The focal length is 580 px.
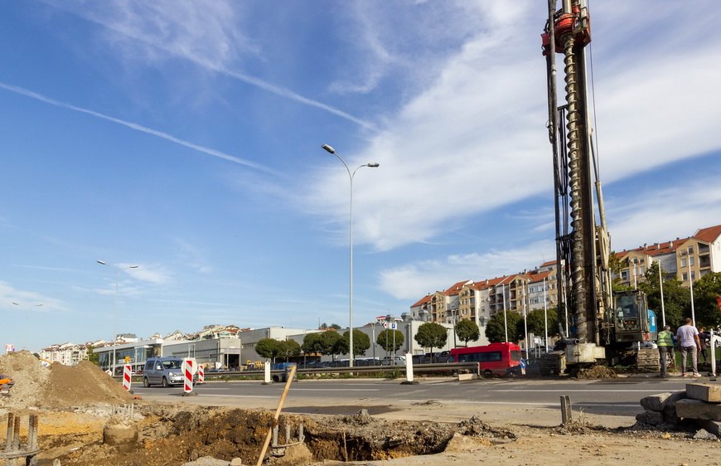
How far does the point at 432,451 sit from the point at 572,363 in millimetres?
14183

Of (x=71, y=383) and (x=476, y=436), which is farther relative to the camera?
(x=71, y=383)

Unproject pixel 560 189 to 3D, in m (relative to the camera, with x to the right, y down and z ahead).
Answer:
(7.81, -1.70, 22.79)

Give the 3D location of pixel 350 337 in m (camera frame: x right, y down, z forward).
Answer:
(-0.50, 5.51, 30.59)

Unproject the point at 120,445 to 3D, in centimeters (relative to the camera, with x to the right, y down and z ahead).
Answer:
(-428, 380, 1038)

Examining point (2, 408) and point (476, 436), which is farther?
point (2, 408)

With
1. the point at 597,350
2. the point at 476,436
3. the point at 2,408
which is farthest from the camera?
the point at 597,350

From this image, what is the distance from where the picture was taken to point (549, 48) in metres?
23.4

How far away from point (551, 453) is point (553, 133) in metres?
18.5

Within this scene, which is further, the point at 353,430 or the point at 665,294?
the point at 665,294

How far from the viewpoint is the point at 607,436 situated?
7.57 metres

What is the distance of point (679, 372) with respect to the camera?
65.6ft

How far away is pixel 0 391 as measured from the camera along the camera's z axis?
57.5ft

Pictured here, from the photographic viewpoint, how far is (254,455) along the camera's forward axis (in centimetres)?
894

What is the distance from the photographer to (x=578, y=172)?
21.7 metres

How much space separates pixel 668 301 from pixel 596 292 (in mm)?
49496

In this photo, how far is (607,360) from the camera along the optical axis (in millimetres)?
20722

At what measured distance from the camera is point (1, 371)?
63.3ft

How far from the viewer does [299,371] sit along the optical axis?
103ft

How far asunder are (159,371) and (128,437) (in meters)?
21.8

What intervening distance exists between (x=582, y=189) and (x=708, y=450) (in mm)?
16438

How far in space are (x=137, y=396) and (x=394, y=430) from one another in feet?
47.1

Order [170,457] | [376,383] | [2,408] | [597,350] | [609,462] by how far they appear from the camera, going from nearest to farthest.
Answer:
1. [609,462]
2. [170,457]
3. [2,408]
4. [597,350]
5. [376,383]
